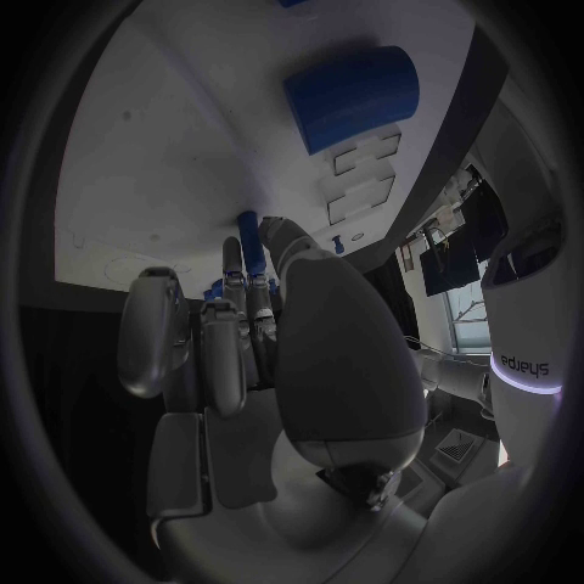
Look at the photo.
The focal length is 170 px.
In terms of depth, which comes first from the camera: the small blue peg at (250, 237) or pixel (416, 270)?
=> the small blue peg at (250, 237)
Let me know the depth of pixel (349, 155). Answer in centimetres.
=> 9.5 centimetres
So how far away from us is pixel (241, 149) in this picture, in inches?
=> 3.1 inches
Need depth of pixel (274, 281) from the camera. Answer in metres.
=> 0.295 metres
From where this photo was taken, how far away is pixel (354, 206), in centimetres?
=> 14.4 centimetres
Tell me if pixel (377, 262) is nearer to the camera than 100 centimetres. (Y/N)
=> Y
